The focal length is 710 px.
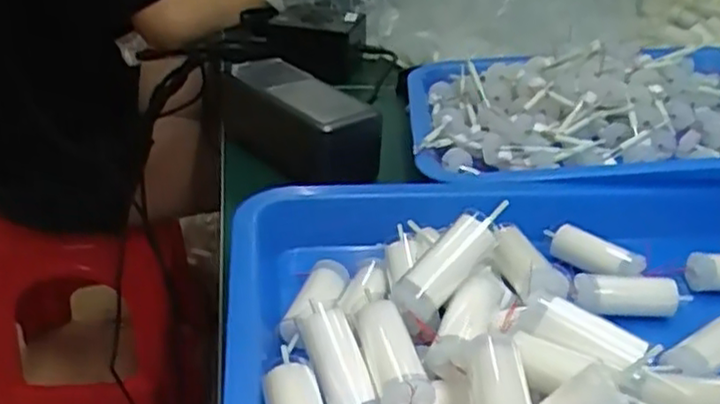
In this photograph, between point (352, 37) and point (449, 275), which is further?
point (352, 37)

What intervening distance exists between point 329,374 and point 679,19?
689 mm

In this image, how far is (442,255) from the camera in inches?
12.12

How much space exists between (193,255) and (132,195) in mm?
560

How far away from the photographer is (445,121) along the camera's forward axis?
504 mm

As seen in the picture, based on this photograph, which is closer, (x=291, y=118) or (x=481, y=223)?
(x=481, y=223)

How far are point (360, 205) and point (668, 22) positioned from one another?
54.6 centimetres

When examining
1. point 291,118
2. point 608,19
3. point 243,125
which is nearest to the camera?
point 291,118

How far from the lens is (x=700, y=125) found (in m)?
0.509

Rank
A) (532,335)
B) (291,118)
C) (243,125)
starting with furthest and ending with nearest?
(243,125) → (291,118) → (532,335)

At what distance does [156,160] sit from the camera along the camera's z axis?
0.980 m

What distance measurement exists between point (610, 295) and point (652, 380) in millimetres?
78

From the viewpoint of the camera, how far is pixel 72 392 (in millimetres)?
1107

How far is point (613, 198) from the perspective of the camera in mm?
431

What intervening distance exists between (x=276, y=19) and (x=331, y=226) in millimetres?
319

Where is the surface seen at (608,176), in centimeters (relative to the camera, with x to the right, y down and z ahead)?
(15.1, -1.5, 43.4)

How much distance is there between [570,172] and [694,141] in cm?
11.9

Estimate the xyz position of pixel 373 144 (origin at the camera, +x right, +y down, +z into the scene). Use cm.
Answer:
(0.9, -3.9, 48.2)

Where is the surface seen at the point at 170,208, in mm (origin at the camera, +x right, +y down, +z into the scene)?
(-285, 9, 1059)

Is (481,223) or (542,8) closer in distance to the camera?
(481,223)

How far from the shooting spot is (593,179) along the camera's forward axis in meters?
0.432

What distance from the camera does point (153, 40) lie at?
83.1 cm

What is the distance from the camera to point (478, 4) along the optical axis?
0.643 metres
